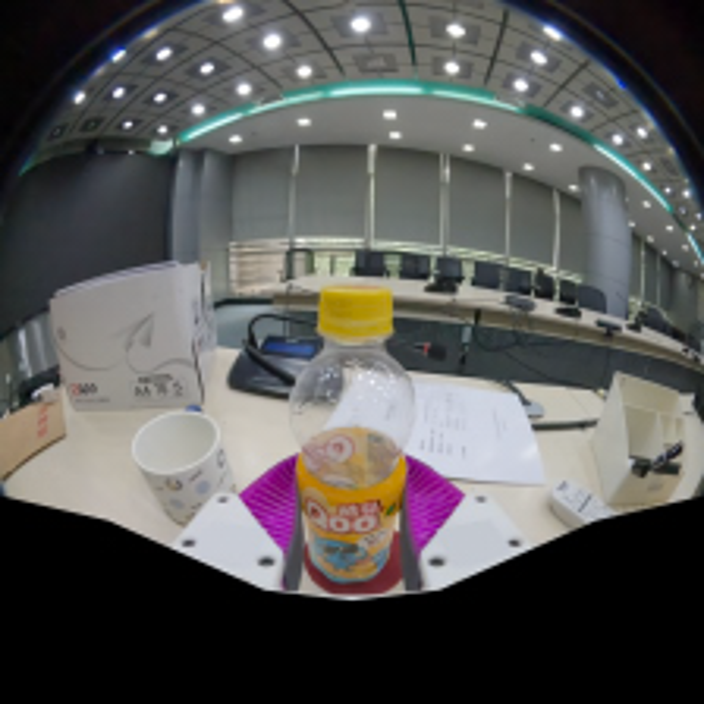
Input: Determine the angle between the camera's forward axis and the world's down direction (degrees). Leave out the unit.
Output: 69
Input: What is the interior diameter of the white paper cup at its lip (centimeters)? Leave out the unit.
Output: 8.8
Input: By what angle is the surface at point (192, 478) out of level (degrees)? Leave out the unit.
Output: 89
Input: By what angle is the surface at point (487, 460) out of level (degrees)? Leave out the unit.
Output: 2
